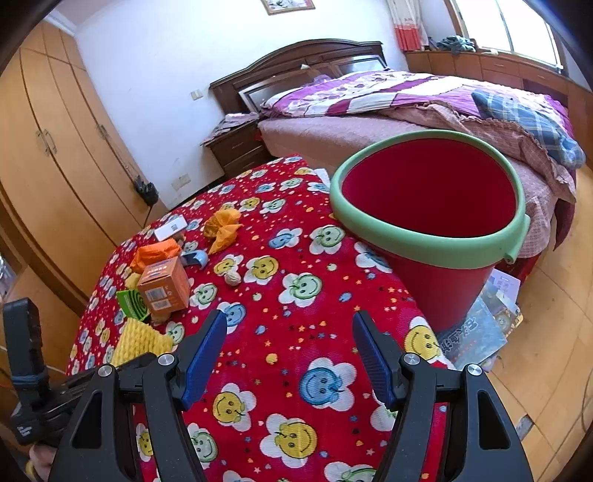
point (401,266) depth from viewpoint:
0.6 feet
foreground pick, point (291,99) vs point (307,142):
point (307,142)
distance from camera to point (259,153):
5.6 feet
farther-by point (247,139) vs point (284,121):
0.9 feet
